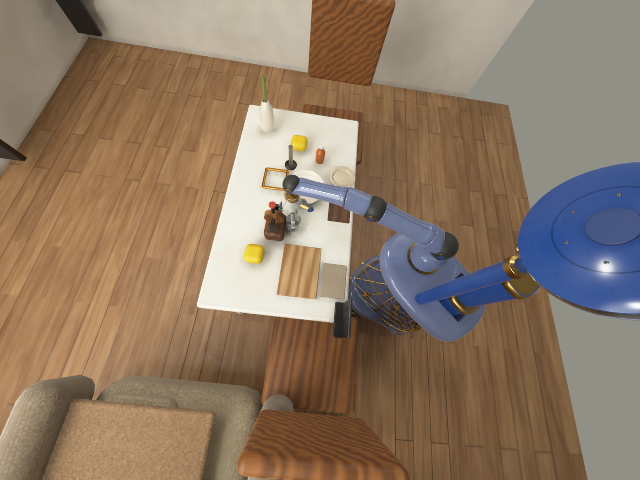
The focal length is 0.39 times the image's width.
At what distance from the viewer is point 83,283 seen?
1894 millimetres

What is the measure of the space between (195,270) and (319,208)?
1.15m

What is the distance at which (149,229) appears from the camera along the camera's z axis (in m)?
2.08

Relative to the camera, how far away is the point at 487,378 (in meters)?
1.93

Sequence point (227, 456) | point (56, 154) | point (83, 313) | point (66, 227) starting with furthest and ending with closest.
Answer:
point (56, 154), point (66, 227), point (83, 313), point (227, 456)

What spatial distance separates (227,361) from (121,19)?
3.26 metres

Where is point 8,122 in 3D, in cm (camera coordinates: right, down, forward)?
(-247.6, -93.4, 212.5)

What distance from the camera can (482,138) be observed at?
2.75 meters

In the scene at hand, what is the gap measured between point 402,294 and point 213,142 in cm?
214.0

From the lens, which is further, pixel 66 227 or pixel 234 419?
pixel 66 227

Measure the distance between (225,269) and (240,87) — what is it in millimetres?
2210

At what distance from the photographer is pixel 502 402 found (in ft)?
6.17

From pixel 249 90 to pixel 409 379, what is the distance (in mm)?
2930

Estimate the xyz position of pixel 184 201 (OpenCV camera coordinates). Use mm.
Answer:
(-1110, -315, 2190)

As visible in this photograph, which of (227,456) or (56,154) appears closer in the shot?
(227,456)

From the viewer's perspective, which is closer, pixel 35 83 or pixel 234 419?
pixel 234 419

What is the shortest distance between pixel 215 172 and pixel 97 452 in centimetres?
189.8

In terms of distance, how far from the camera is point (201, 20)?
8.135ft

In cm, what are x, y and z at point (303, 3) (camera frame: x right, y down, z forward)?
(-14.0, -201.3, 227.6)

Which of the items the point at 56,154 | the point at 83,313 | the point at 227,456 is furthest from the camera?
the point at 56,154

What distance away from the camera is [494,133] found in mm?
2797

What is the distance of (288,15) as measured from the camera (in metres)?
2.37

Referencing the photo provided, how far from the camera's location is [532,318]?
6.953ft
